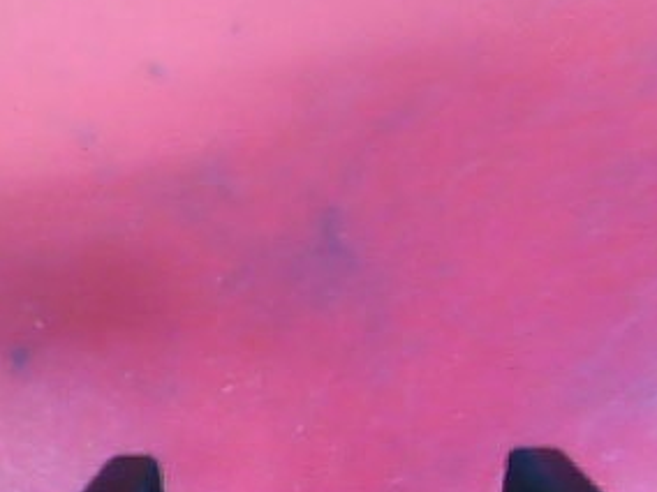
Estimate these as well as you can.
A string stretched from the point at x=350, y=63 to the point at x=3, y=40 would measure 55 millimetres.
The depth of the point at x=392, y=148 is 185 millimetres.
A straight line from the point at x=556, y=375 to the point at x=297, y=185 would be 52 millimetres long.
